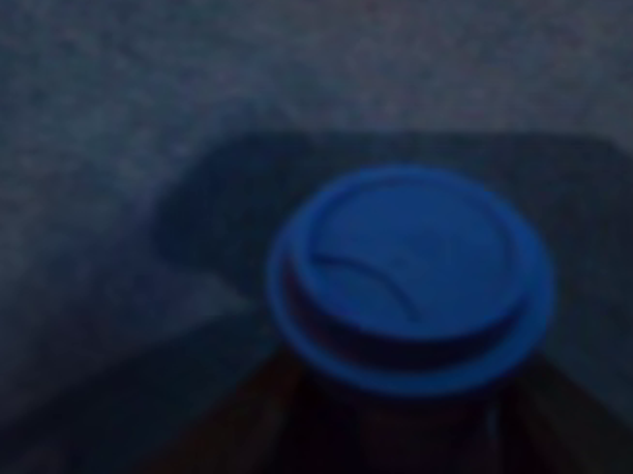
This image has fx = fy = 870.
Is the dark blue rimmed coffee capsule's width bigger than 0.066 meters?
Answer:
No
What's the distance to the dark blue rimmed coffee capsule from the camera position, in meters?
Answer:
0.099 meters
